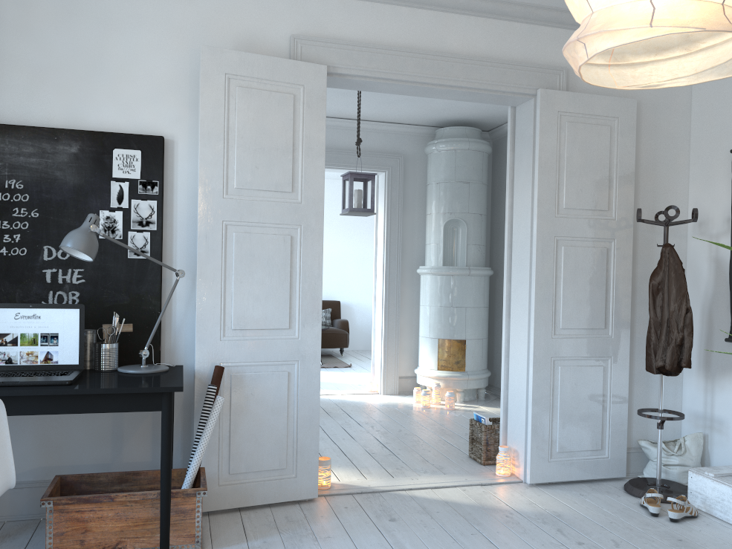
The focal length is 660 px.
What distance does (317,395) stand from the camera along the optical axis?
353 cm

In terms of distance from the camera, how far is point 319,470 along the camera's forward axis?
3.71 metres

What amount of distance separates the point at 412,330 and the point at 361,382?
1.06 m

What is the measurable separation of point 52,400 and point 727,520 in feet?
10.8

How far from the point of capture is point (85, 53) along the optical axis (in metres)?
3.30

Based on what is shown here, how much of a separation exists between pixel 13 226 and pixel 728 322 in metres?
3.95

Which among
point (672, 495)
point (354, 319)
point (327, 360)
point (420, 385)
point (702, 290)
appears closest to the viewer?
point (672, 495)

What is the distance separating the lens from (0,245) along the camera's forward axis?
3.14 metres

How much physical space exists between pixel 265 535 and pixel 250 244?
1417mm

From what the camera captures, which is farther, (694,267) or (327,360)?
(327,360)

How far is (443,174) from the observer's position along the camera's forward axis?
6.56 metres

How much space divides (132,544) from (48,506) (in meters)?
0.38

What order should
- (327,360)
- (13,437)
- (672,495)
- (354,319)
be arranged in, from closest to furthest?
1. (13,437)
2. (672,495)
3. (327,360)
4. (354,319)

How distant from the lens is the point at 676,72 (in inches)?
49.5

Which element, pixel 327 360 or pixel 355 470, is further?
pixel 327 360

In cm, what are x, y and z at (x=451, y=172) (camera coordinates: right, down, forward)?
(84, -100, 652)

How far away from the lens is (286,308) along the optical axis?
346cm

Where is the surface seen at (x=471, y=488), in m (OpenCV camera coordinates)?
(0.62, 1.25, 3.82)

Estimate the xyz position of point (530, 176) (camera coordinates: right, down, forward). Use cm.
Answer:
(99, -59, 397)

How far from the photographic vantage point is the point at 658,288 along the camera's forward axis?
374cm

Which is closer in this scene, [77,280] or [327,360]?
[77,280]

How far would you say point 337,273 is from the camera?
35.5 ft

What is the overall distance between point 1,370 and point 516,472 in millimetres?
2893
